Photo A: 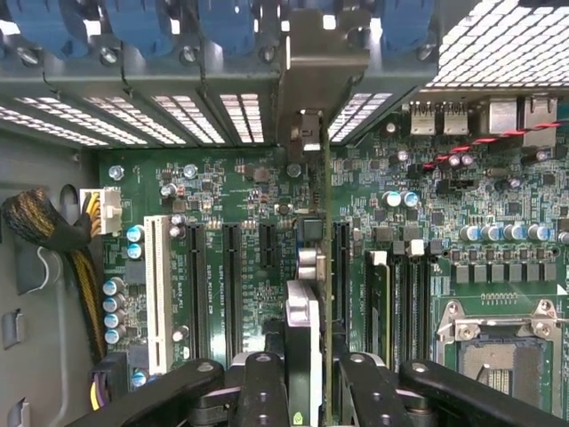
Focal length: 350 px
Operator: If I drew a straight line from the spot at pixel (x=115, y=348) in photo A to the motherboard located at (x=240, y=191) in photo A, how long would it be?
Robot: 115 millimeters
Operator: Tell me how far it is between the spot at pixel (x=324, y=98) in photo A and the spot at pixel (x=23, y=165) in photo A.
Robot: 129 millimeters
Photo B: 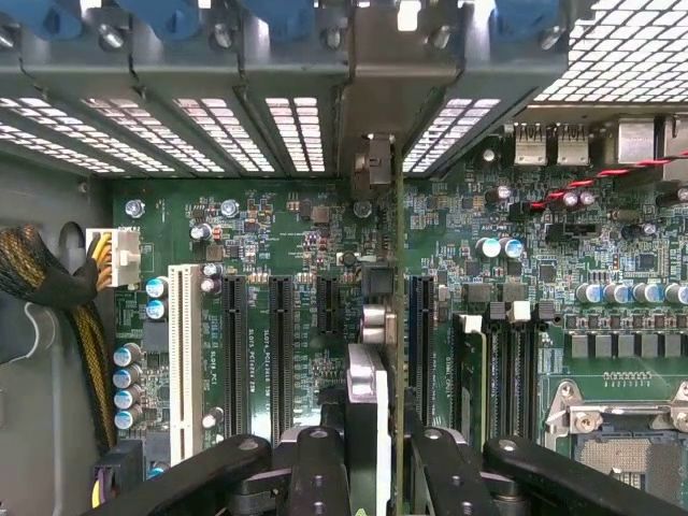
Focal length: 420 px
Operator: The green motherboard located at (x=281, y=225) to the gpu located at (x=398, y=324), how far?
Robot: 84 millimeters
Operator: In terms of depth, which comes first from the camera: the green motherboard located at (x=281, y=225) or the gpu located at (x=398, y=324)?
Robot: the gpu
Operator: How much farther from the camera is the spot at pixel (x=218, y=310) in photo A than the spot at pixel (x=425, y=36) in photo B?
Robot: 121 millimeters
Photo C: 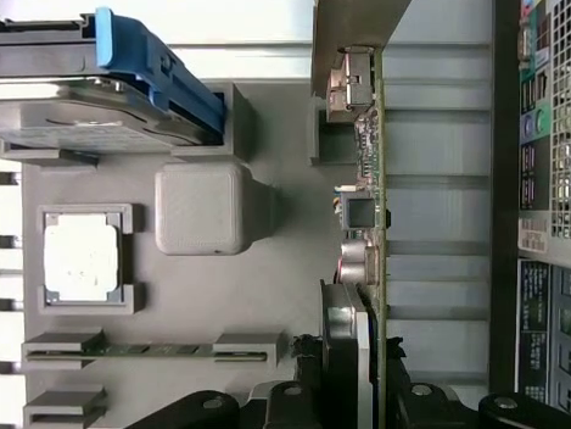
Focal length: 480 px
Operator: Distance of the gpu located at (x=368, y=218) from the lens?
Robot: 148 millimeters
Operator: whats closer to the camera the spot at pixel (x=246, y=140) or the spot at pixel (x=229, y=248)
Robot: the spot at pixel (x=229, y=248)
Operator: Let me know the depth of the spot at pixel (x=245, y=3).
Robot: 295 millimeters
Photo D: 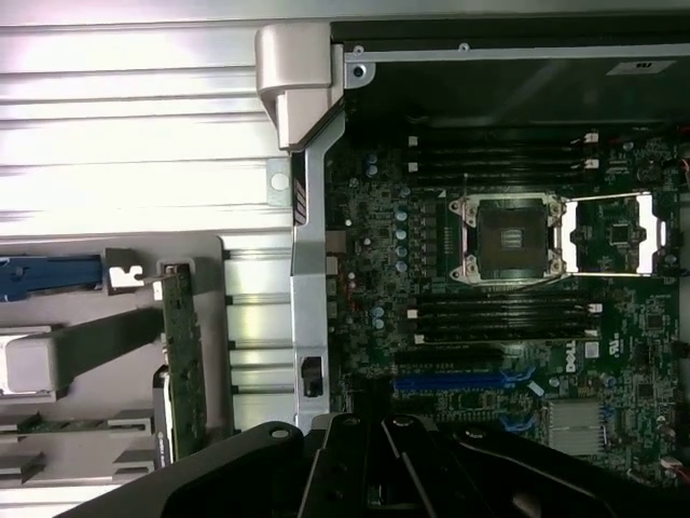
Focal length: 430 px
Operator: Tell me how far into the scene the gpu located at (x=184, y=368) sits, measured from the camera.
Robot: 313 millimeters
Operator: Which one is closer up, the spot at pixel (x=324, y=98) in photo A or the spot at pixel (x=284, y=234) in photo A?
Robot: the spot at pixel (x=324, y=98) in photo A
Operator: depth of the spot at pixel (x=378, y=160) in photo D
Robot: 345 millimeters
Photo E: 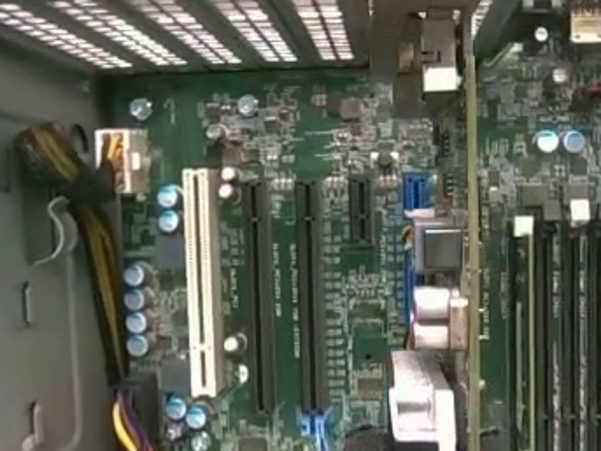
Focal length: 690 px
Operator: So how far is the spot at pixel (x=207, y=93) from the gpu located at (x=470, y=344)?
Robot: 180 millimeters
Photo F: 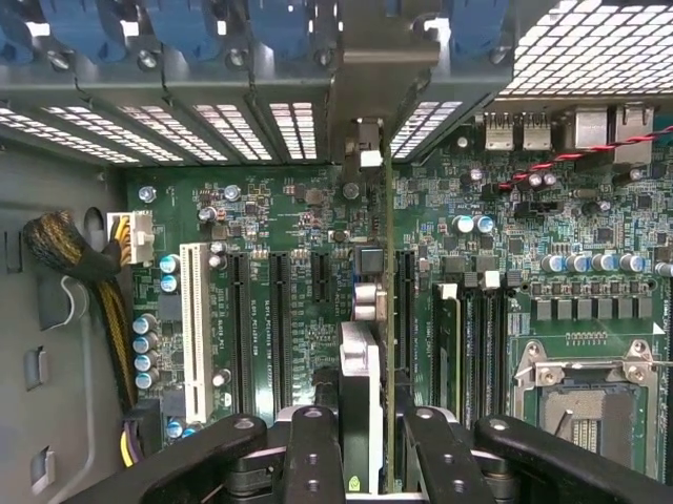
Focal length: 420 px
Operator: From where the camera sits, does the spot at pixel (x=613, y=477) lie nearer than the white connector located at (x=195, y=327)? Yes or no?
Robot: yes
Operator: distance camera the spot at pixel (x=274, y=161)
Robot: 194 millimeters
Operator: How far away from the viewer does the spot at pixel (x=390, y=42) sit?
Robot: 90 millimeters
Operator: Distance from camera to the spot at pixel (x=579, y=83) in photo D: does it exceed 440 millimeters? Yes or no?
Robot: no
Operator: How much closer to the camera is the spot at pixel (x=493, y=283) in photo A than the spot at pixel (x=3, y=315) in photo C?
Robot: 109 millimeters
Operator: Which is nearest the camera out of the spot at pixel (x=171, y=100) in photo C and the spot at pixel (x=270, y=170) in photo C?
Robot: the spot at pixel (x=171, y=100) in photo C
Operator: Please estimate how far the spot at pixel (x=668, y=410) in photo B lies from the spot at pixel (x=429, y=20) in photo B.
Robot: 199 millimeters
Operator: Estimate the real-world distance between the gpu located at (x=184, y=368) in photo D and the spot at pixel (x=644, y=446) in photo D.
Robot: 382 millimeters
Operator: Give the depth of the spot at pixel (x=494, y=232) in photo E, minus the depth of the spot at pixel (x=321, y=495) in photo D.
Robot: 184 millimeters
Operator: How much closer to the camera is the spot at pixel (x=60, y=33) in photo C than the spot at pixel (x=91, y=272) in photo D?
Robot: 169 millimeters
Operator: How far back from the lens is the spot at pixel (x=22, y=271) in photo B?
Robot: 118 millimeters
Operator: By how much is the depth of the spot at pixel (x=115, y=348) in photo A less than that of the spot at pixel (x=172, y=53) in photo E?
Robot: 45 millimeters
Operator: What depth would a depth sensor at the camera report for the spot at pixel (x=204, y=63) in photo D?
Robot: 364 millimeters
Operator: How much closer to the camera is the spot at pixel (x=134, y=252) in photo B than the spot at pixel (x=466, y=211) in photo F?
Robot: 28 millimeters
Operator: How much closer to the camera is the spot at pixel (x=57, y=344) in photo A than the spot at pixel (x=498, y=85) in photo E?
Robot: 89 millimeters
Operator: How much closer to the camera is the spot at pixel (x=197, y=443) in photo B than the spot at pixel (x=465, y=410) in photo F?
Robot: 31 millimeters
